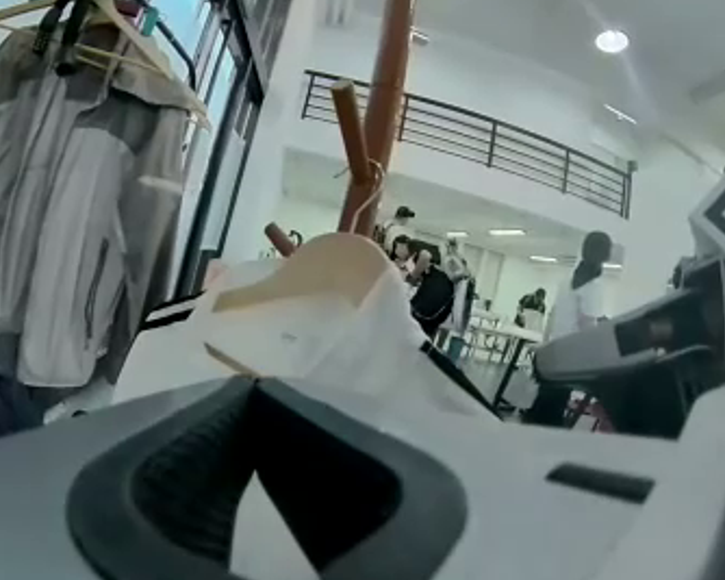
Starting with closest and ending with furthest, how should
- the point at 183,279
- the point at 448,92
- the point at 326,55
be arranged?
the point at 183,279
the point at 326,55
the point at 448,92

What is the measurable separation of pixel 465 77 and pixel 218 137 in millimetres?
4230

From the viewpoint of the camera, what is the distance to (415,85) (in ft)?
14.654

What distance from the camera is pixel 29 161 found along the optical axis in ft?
1.230

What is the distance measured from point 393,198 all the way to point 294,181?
1.690 m

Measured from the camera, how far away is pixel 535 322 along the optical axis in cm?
581.8

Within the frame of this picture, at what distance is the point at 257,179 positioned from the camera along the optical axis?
3479mm

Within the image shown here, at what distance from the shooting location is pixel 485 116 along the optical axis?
15.760 feet

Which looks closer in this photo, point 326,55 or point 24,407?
point 24,407

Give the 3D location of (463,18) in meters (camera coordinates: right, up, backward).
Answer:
(1.891, 4.041, -4.202)

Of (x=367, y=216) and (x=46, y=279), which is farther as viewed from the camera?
(x=46, y=279)

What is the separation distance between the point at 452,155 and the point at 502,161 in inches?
35.49

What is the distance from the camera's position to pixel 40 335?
0.473 meters

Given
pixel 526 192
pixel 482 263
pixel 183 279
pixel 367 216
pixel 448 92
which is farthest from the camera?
pixel 482 263

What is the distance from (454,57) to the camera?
4539 mm

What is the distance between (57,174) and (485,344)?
5495mm

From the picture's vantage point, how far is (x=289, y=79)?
3366 millimetres

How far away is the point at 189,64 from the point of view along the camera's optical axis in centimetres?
77.1

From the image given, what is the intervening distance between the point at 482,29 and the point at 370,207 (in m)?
6.051

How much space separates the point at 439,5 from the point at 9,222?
584.4 cm

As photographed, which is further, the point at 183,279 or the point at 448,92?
the point at 448,92

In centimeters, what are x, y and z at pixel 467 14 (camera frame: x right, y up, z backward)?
(194.0, 403.6, -410.3)

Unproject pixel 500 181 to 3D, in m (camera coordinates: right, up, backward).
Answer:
(2.235, 1.606, -5.097)
